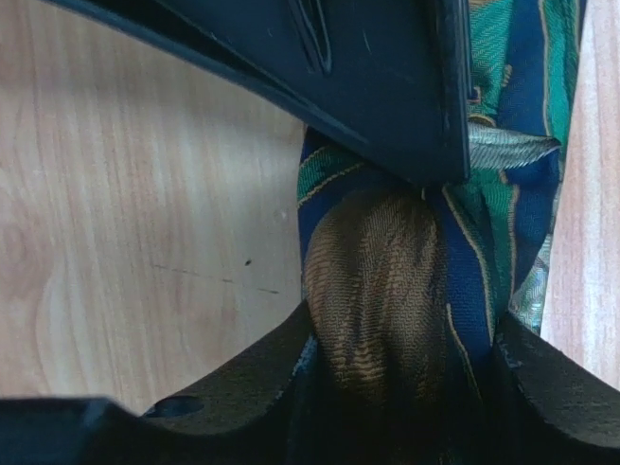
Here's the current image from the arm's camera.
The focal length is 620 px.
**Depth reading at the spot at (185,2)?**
9.5 centimeters.

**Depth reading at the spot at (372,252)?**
10.4 centimeters.

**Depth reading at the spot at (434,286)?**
10.3 centimeters.

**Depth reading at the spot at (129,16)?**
9.4 centimeters.

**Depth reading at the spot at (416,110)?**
10.0 centimeters.

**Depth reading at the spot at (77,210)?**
16.1 centimeters.

